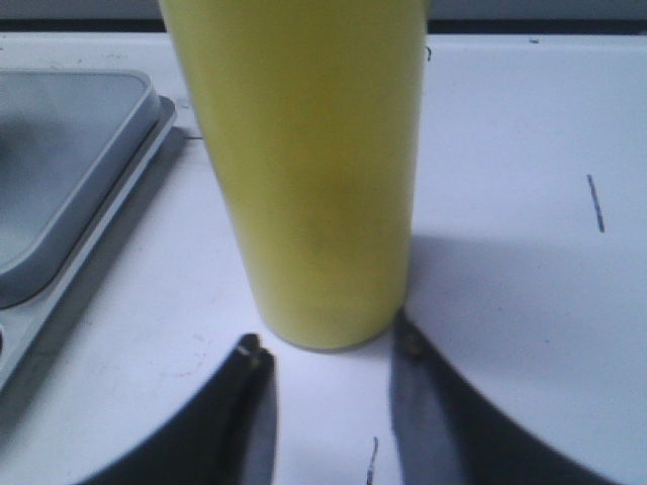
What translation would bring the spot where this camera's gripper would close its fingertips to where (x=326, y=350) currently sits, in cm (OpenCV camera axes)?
(-0.1, 1.3, 7.0)

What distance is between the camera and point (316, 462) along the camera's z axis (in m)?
0.16

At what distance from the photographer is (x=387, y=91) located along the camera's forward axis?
12.6 centimetres

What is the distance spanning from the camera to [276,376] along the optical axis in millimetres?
102

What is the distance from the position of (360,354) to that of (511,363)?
0.05 metres

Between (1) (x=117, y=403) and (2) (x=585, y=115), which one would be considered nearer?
(1) (x=117, y=403)

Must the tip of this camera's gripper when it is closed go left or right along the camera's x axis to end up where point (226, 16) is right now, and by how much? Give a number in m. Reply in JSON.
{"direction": "left", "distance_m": 0.022}

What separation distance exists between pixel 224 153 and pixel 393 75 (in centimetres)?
4.8

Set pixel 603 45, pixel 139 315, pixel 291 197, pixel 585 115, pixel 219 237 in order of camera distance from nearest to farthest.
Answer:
pixel 291 197 → pixel 139 315 → pixel 219 237 → pixel 585 115 → pixel 603 45

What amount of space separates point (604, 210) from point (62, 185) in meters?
0.24

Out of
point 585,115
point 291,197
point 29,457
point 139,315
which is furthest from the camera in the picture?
point 585,115

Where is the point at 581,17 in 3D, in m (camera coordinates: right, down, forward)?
(0.175, -0.143, 0.336)

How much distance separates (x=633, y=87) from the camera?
0.29 m

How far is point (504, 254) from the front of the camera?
21.1 centimetres

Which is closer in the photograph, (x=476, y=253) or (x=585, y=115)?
(x=476, y=253)

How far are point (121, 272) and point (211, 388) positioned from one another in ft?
0.50

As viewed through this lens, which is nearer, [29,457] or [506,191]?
[29,457]

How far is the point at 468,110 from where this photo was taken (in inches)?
11.48

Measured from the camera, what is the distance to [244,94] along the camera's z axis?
0.11m

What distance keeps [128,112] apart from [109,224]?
5.6 centimetres

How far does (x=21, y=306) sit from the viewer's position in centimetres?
18.5

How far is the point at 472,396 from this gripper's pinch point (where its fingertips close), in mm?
40

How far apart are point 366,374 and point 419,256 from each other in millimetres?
60

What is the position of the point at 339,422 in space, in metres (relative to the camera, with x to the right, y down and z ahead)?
(0.006, 0.064, 0.166)

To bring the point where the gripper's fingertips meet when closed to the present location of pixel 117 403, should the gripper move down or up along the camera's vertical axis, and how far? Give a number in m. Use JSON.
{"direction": "down", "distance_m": 0.029}

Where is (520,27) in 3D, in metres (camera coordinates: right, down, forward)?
(0.139, -0.142, 0.350)

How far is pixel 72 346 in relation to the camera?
0.20 metres
